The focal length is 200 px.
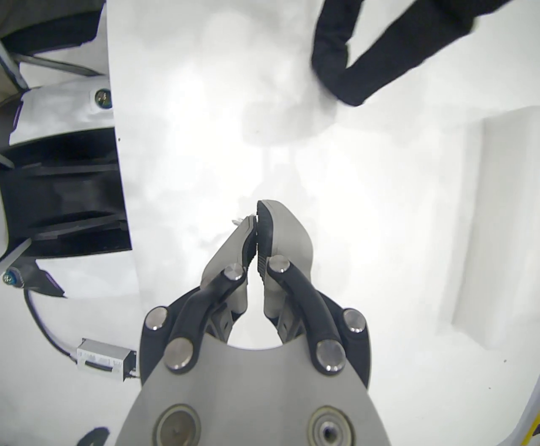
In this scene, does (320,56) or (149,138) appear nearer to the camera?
(320,56)

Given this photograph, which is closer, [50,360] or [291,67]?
[291,67]

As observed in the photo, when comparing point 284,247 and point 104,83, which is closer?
point 284,247

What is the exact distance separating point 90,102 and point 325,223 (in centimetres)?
57.9

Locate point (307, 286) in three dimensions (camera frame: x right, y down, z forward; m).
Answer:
(0.018, 0.027, 0.077)

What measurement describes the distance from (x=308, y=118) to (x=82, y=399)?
179.1cm

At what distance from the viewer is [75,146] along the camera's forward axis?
495mm

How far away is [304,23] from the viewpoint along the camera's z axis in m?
0.19

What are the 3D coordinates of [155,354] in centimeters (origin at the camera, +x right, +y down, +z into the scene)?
(-3.3, 4.4, 6.2)

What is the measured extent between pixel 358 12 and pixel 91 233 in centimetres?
73.0

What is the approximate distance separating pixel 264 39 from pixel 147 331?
254 mm

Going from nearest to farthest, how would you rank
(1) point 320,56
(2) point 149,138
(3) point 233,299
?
(3) point 233,299
(1) point 320,56
(2) point 149,138

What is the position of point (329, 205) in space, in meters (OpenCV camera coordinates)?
(0.075, -0.011, 0.222)

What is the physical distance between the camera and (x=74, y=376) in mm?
1014

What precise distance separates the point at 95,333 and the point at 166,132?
4.034 ft

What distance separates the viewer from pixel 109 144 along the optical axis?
0.51 meters

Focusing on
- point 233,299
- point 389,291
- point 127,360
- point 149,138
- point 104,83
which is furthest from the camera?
point 127,360

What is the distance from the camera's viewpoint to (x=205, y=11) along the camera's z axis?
0.618ft

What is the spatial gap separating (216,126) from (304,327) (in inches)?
7.96

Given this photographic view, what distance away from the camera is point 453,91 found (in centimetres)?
20.0

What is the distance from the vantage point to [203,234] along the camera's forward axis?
0.748ft

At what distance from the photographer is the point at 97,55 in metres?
0.52

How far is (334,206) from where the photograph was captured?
0.730 feet
